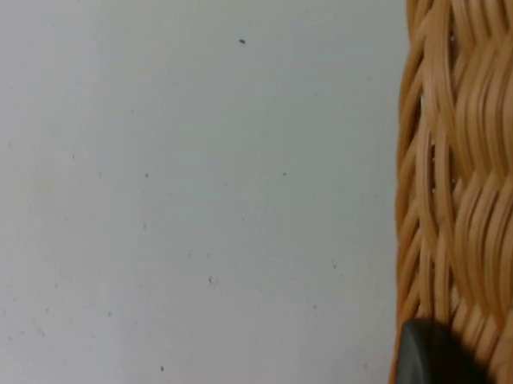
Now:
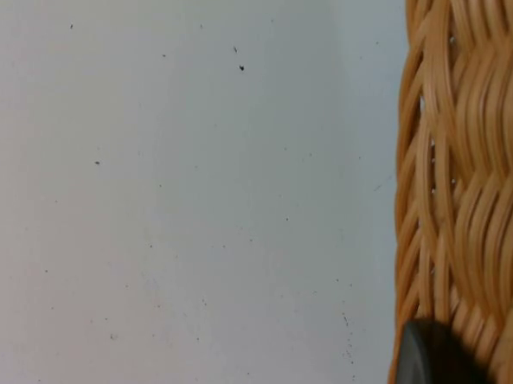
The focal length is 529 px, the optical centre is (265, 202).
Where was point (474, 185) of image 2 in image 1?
moved
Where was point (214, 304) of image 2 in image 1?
[356, 268]
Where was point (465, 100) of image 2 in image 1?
moved
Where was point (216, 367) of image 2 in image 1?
[340, 349]
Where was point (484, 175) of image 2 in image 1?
moved
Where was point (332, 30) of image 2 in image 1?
out of view
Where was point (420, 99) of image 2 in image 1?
moved
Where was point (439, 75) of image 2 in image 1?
moved
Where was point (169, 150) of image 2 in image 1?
[345, 41]
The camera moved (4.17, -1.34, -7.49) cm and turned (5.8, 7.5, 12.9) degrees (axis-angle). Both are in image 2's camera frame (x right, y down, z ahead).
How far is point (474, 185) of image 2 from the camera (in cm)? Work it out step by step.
Same point in image 1: it moved, so can't triangulate
Estimated depth ≈ 11.1 cm
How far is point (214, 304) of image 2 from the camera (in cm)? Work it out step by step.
Same point in image 1: (356, 268)
Lens distortion: small
Without the rotation = (356, 268) rotated by (-5.8, -7.5, -12.9) degrees = (306, 307)
Parallax in x = 306 - 214 = 92 px
Pixels from centre = 306 - 265 = 41 px
Depth = (focal length · move right - pixels from centre · move ahead) / parallax = (529 · 4.17 - 41 · (-7.49)) / 92 = (2205.93 - (-307.09)) / 92 = 2513.02 / 92 = 27.3 cm
